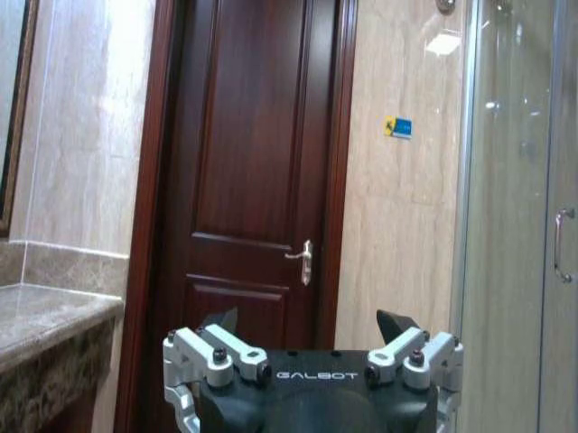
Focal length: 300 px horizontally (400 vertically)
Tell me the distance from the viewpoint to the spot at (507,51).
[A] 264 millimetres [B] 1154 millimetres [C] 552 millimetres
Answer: B
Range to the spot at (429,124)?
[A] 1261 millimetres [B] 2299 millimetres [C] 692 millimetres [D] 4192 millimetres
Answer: A
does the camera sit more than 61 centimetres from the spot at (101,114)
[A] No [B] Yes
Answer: B
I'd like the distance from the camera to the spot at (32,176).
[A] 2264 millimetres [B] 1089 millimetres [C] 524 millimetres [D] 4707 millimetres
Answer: B
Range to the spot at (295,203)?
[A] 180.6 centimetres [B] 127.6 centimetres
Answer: B
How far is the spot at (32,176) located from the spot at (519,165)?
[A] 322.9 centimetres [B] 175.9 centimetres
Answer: B
